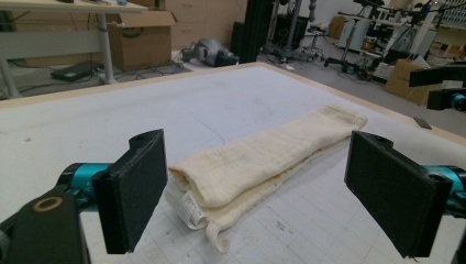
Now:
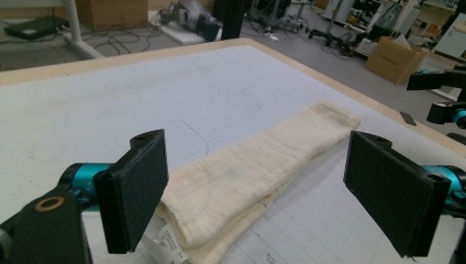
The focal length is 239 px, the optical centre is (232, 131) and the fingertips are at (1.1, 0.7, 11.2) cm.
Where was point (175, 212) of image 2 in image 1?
[194, 179]
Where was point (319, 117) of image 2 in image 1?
[327, 117]
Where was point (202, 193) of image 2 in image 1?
[219, 171]
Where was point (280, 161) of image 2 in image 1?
[288, 148]
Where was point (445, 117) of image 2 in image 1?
[444, 102]
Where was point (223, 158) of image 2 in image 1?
[237, 146]
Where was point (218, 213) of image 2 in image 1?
[232, 185]
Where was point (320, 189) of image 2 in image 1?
[328, 175]
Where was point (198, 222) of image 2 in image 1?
[215, 190]
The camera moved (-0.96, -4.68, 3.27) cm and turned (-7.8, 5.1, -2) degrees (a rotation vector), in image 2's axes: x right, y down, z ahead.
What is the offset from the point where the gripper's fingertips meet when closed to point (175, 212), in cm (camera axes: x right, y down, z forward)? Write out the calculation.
In image 1: (194, 179)
Lens distortion: small
With the camera's turn undone = (194, 179) rotated by (7.8, -5.1, 2) degrees = (172, 145)
Shift in y = 145 − 212 = -67 px
Pixels from centre = 145 − 131 = 14 px
Depth = (focal length × move down − pixels from centre × move ahead) / shift = (239 × (-4.68) − 14 × 3.27) / (-67) = (-1118.52 − 45.78) / (-67) = -1164.3 / (-67) = 17.4 cm
Right of the camera = (x − centre x) × depth / focal length = (175 − 232) × 17.4 / 239 = -4.1 cm
Down from the camera = (y − centre y) × depth / focal length = (212 − 131) × 17.4 / 239 = 5.9 cm
From the fingertips = (right, down, depth) − fingertips = (-4.1, 5.9, 17.4) − (1.1, 0.7, 11.2) = (-5.2, 5.2, 6.2) cm
Between the fingers? no
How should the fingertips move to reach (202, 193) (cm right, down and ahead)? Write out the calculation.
In image 1: (219, 171)
Lens distortion: small
With the camera's turn undone = (219, 171) rotated by (7.8, -5.1, 2) degrees = (197, 137)
Shift in y = 137 − 193 = -56 px
Pixels from centre = 137 − 131 = 6 px
Depth = (focal length × move down − pixels from centre × move ahead) / shift = (239 × (-4.68) − 6 × 3.27) / (-56) = (-1118.52 − 19.62) / (-56) = -1138.14 / (-56) = 20.3 cm
Right of the camera = (x − centre x) × depth / focal length = (202 − 232) × 20.3 / 239 = -2.5 cm
Down from the camera = (y − centre y) × depth / focal length = (193 − 131) × 20.3 / 239 = 5.3 cm
From the fingertips = (right, down, depth) − fingertips = (-2.5, 5.3, 20.3) − (1.1, 0.7, 11.2) = (-3.6, 4.6, 9.1) cm
Between the fingers? no
